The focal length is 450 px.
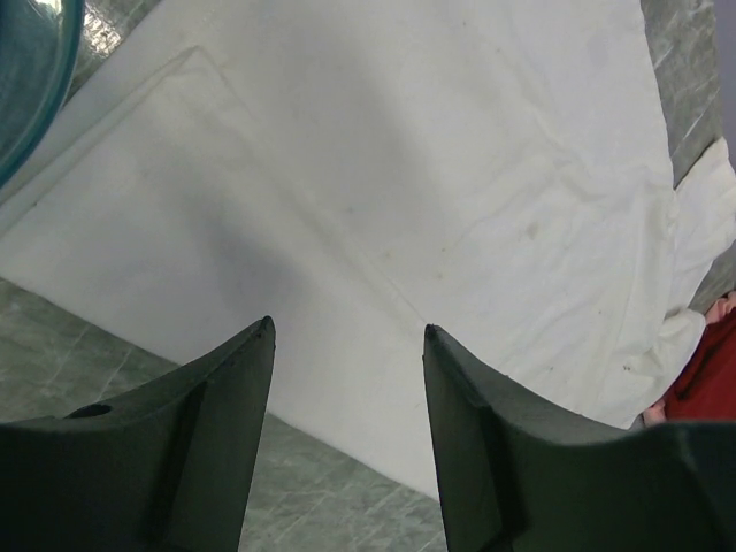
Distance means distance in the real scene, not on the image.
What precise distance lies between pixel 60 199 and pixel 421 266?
0.662ft

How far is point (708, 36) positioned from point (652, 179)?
0.406 ft

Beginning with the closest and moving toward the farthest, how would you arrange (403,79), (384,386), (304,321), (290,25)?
(290,25)
(403,79)
(304,321)
(384,386)

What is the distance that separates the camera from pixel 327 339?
11.05 inches

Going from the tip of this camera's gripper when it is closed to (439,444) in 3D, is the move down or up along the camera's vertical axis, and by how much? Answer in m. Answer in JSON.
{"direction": "down", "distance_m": 0.026}

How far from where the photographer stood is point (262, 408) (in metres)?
0.136

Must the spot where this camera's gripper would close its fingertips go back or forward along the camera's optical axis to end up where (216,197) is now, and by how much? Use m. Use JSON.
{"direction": "forward", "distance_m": 0.066}

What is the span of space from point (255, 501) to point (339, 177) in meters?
0.219

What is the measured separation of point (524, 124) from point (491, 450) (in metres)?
0.282

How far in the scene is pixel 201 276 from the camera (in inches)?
8.87

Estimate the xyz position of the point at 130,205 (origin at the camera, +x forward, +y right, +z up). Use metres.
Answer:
(0.197, -0.104, 0.032)

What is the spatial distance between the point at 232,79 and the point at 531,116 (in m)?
0.202

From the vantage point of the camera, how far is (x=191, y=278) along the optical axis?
0.731 feet

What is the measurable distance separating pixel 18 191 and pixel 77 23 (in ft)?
0.223

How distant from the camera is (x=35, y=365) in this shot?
20.0 cm

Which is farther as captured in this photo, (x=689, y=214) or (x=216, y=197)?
(x=689, y=214)

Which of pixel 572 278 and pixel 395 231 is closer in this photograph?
pixel 395 231

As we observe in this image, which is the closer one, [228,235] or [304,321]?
[228,235]

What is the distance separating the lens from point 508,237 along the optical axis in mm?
335

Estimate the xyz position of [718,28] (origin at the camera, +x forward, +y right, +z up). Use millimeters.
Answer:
(382, 301, 214)

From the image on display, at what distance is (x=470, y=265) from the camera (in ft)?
1.064

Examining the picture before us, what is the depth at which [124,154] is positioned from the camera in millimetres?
189

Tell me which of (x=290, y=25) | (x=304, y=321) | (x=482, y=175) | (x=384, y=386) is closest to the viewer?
(x=290, y=25)

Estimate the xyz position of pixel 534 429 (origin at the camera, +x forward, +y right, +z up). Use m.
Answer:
(0.068, 0.025, -0.023)

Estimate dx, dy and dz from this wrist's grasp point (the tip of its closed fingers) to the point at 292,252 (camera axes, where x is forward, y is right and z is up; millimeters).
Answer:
(97, -34, 32)

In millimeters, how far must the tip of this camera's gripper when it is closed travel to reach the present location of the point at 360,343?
149

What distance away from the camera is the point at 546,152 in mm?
325
